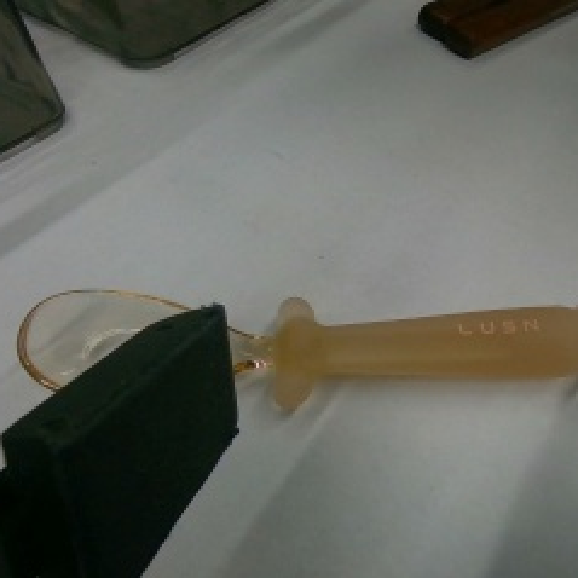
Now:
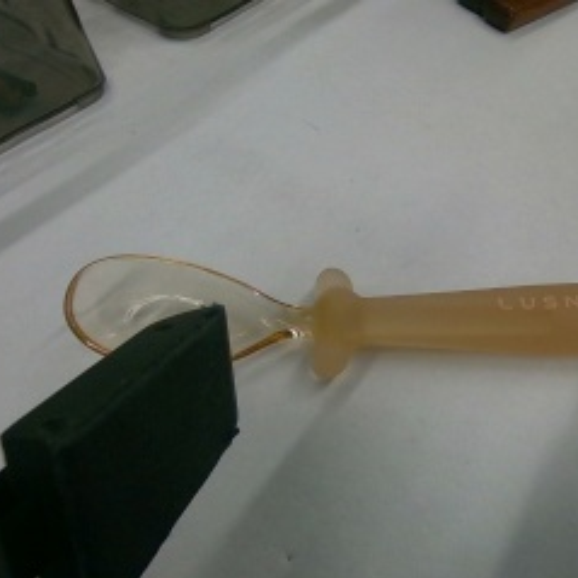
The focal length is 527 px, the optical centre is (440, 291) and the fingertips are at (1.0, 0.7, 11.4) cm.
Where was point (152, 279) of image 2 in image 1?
[111, 313]
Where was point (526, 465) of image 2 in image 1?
[490, 489]
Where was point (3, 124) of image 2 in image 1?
out of view
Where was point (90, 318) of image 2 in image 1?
[45, 355]
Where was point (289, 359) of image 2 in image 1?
[251, 389]
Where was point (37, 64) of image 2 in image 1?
out of view
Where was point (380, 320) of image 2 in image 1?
[343, 348]
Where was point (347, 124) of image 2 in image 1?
[311, 152]
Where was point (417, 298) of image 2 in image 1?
[378, 326]
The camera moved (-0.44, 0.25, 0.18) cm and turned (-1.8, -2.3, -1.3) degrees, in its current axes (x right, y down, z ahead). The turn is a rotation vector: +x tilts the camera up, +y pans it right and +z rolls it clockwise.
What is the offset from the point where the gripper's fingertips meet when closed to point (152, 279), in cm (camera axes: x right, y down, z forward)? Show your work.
Same point in image 1: (111, 313)
Lens distortion: small, but the point shifts too little to triangulate reliably
Depth by eye: about 13.4 cm
Right of the camera = (x - centre x) * depth / focal length = (152 - 440) * 13.4 / 527 = -7.3 cm
Down from the camera = (y - centre y) * depth / focal length = (279 - 291) * 13.4 / 527 = -0.3 cm
From the fingertips = (right, down, depth) - fingertips = (-7.3, -0.3, 13.4) - (1.0, 0.7, 11.4) = (-8.3, -1.0, 2.0) cm
Between the fingers? no
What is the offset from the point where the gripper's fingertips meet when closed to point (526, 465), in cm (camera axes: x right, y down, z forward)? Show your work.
Same point in image 1: (490, 489)
Lens distortion: small
Without the rotation = (490, 489) rotated by (1.8, 2.3, 1.3) degrees = (506, 472)
Shift in x = 506 - 526 = -20 px
Pixels from centre = 506 - 440 = 66 px
Depth = (focal length * move right - pixels from centre * move ahead) / shift = (527 * (-0.44) - 66 * 0.18) / (-20) = (-231.88 - 11.88) / (-20) = -243.76 / (-20) = 12.2 cm
Right of the camera = (x - centre x) * depth / focal length = (526 - 440) * 12.2 / 527 = 2.0 cm
Down from the camera = (y - centre y) * depth / focal length = (465 - 291) * 12.2 / 527 = 4.0 cm
From the fingertips = (right, down, depth) - fingertips = (2.0, 4.0, 12.2) - (1.0, 0.7, 11.4) = (1.0, 3.3, 0.8) cm
Between the fingers? no
